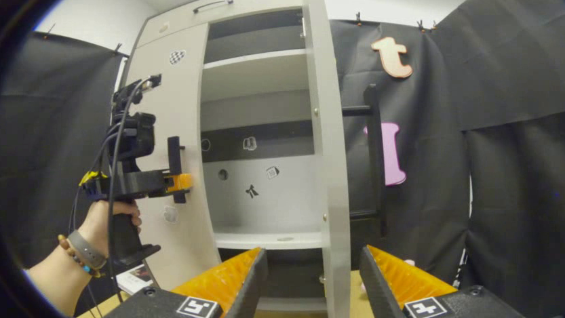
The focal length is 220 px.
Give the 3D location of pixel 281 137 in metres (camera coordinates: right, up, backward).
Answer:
(-0.003, 0.076, -0.692)

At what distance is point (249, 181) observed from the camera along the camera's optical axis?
2.358 feet

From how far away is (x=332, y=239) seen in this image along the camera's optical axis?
0.140 meters

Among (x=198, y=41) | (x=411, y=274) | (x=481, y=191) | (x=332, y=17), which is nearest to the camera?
(x=411, y=274)

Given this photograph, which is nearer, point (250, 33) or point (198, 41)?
point (198, 41)

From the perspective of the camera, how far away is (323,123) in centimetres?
14.0

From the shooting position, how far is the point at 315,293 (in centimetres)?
51.2

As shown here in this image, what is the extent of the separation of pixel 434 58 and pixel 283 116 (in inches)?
36.43

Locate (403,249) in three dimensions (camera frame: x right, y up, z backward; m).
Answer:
(0.593, -0.514, -0.874)

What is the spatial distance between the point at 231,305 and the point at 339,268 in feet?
0.308

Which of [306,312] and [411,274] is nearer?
[411,274]

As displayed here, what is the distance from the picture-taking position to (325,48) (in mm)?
140

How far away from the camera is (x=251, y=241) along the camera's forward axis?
46.5 centimetres

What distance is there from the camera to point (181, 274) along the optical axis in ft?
1.493

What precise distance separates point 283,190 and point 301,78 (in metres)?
0.397

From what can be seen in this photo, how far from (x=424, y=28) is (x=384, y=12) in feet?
0.869

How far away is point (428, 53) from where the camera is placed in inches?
33.19

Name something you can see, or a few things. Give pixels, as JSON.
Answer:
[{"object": "dark bar", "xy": [375, 154]}]
